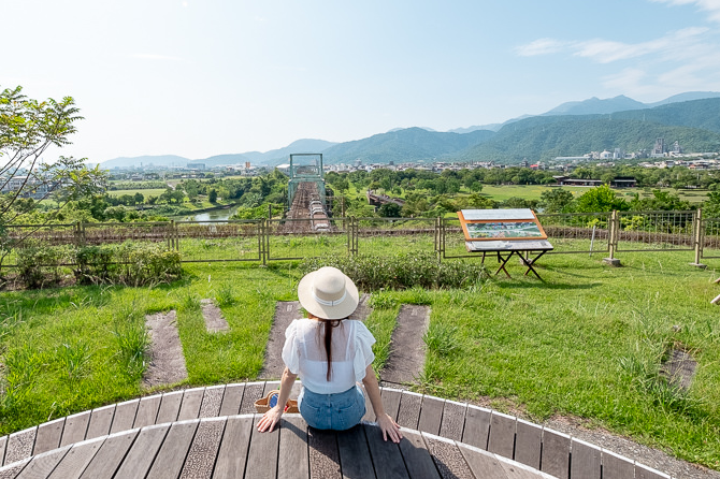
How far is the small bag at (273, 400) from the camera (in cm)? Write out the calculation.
Edges: (254, 403), (297, 402)
Physical size ≈ 25.8 cm
Apparent size = √((297 − 254)² + (403 − 402)²) = 43 px
Focal length ≈ 420 px
Distance = focal length × physical size ÷ apparent size = 420 × 25.8 ÷ 43 = 252.0 cm
